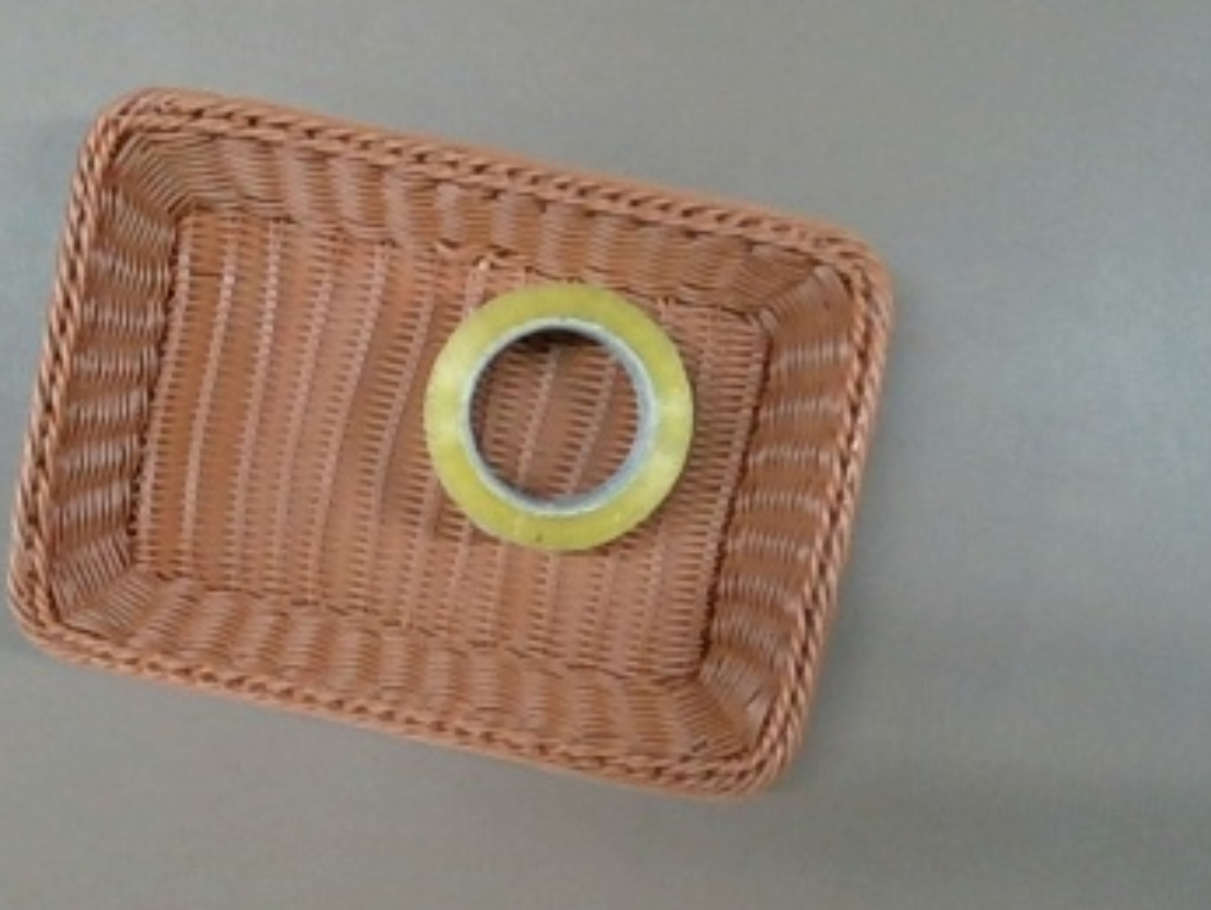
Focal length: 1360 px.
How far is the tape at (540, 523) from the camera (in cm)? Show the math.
True size: about 11.2 cm
Edges: (425, 418), (691, 418)
Size in the image = 691 - 425 = 266 px
Depth = focal length * true size / size in the image = 1360 * 11.2 / 266 = 57.3 cm
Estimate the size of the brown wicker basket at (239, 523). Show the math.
True size: about 34.2 cm
Edges: (43, 360), (848, 528)
Size in the image = sqrt((848 - 43)^2 + (528 - 360)^2) = 822 px
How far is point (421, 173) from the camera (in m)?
0.56
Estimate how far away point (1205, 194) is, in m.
0.60
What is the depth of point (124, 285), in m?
0.59
